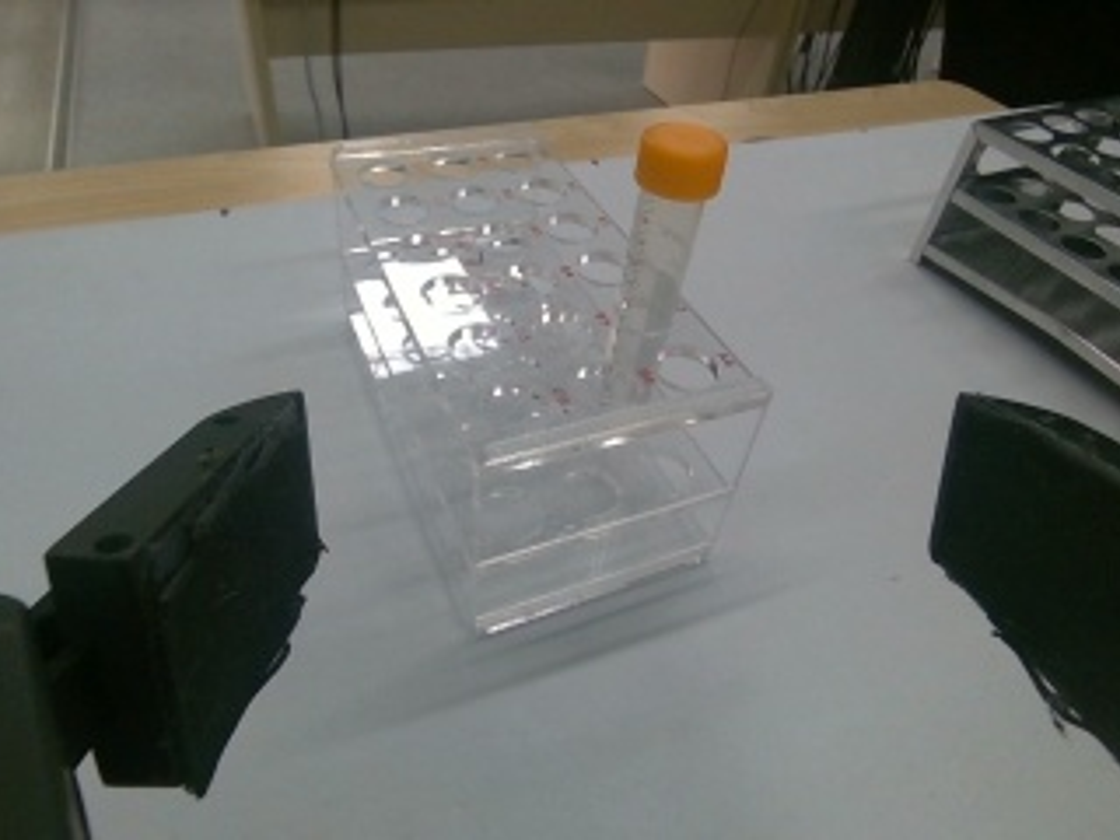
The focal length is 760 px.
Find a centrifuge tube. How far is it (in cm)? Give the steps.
Pixel: (684, 148)
Endpoints: (621, 401), (690, 123)
Size in the image = sqrt((690 - 621)^2 + (401 - 123)^2) = 286 px
Physical size: about 6.8 cm
Depth = focal length * physical size / size in the image = 760 * 6.8 / 286 = 18.1 cm
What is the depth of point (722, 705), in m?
0.207
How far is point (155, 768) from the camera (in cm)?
6.8
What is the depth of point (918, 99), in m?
0.600
